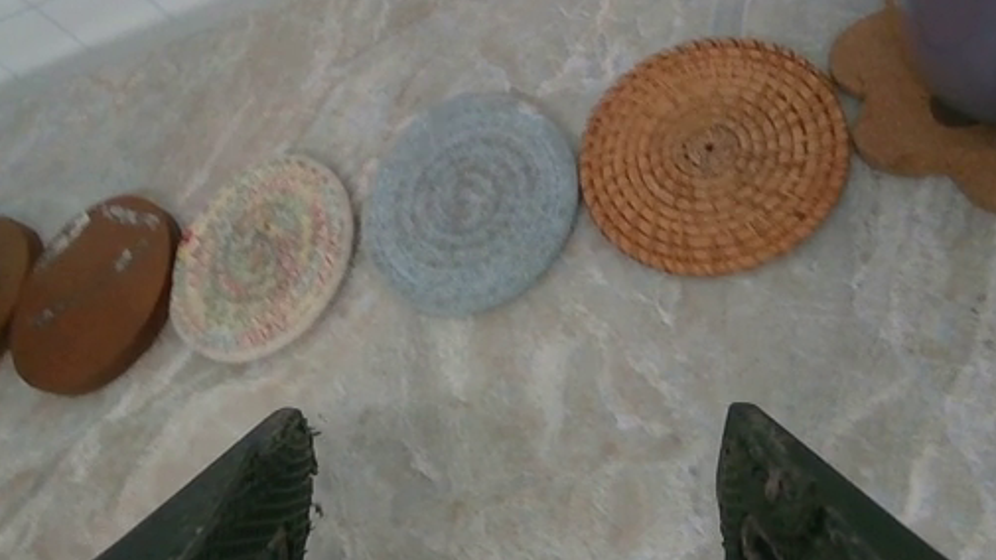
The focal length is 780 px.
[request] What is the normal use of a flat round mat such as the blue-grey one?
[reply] It is normally used to protect a surface from hot or wet items placed on it.
[request] How far in front of the end effector tip, along its axis, is the blue-grey coaster seen at (476, 202)?
[reply] Estimated 23.0 cm.
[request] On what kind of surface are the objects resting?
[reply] A marble-patterned grey and beige surface
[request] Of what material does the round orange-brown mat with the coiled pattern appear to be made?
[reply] It appears to be made of woven rattan or wicker.
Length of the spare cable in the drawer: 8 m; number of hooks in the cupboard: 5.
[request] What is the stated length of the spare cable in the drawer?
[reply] 8 m
[request] Fingertips: closer than 10 cm to the spot seen at (906, 97)? (Y/N)
[reply] N.
[request] Determine the left-right offset of the blue-grey coaster seen at (476, 202) from the fingertips.
[reply] It's 1.5 cm left.
